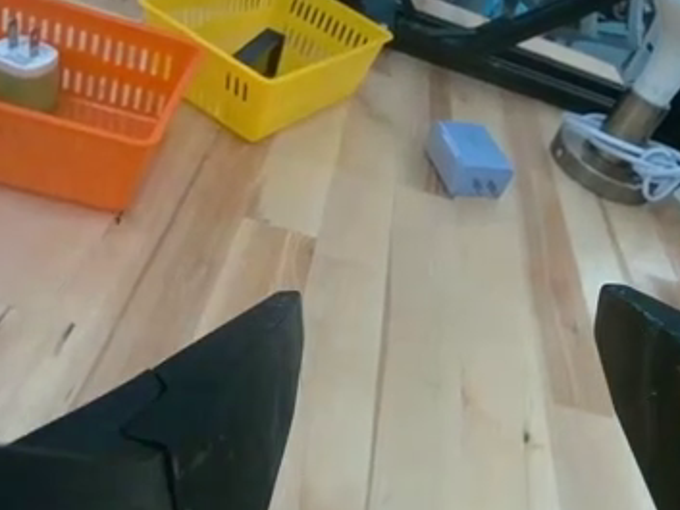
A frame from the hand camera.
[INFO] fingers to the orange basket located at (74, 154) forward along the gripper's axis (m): 0.18
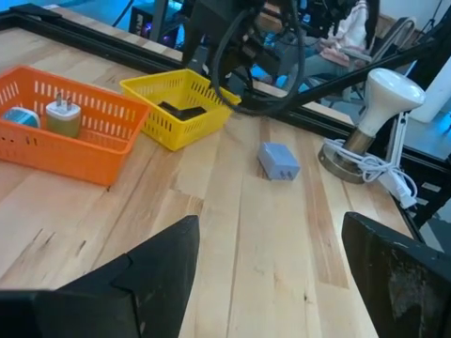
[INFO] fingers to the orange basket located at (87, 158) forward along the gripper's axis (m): 0.18
